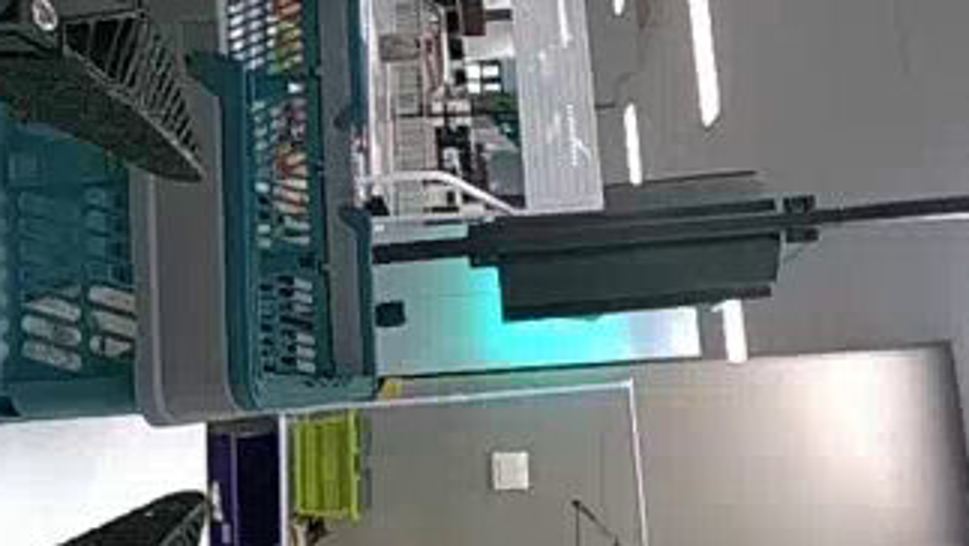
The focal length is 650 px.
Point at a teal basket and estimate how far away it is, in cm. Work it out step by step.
Position in the image: (28, 295)
Edge pixels: (23, 123), (29, 419)
Size in the image = √((29 − 23)² + (419 − 123)²) = 296 px
Actual size ≈ 15.6 cm
Distance = focal length × actual size ÷ size in the image = 650 × 15.6 ÷ 296 = 34.3 cm
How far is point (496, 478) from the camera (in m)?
2.285
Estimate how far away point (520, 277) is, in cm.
165.8
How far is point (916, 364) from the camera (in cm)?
222.0
